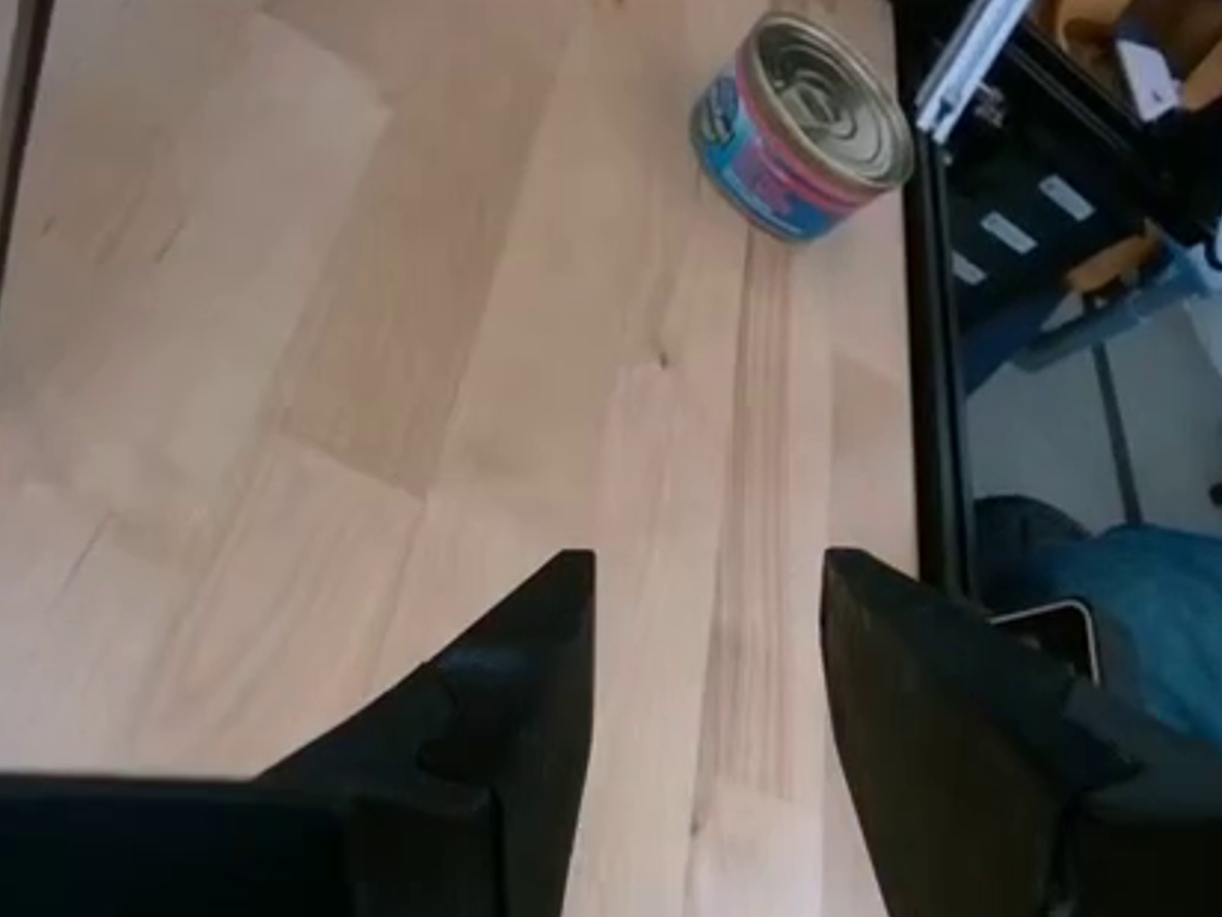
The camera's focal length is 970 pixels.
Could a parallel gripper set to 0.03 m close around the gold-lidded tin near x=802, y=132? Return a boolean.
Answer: false
